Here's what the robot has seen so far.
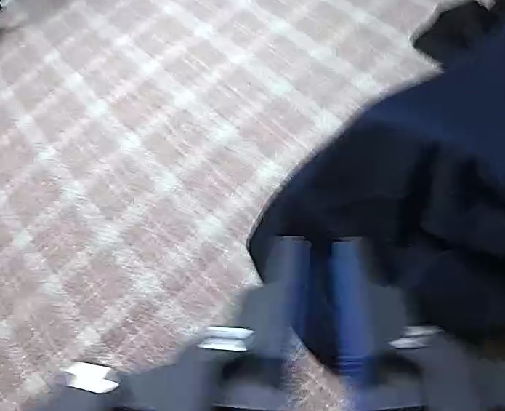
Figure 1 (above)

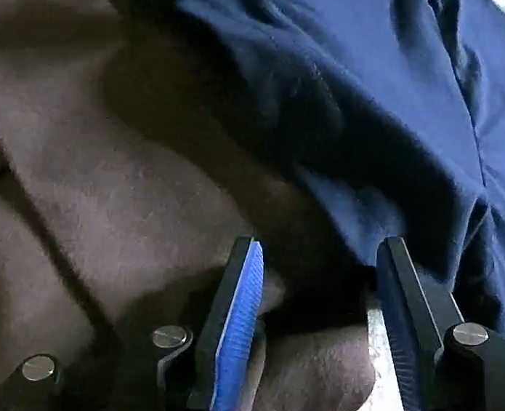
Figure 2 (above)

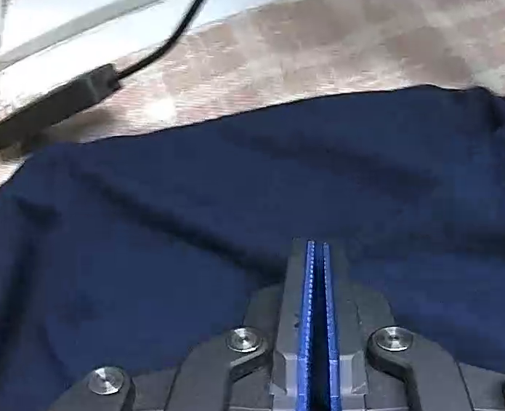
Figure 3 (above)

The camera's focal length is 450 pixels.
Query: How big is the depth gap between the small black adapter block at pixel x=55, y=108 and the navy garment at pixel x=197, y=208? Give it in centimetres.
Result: 3 centimeters
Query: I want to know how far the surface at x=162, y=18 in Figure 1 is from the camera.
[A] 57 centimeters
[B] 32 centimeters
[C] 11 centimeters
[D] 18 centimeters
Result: [B] 32 centimeters
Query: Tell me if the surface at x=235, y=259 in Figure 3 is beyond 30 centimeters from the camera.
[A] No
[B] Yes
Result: [A] No
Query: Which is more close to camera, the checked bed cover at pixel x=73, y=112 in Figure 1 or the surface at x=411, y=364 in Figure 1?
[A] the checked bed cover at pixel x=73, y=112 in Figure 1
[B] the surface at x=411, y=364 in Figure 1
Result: [B] the surface at x=411, y=364 in Figure 1
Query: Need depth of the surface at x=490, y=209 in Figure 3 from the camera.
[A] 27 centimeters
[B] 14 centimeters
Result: [B] 14 centimeters
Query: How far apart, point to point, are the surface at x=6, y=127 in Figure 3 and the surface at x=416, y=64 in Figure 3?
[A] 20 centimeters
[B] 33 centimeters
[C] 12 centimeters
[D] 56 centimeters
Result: [A] 20 centimeters
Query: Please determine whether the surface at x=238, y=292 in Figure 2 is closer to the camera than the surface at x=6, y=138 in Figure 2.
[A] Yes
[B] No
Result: [A] Yes
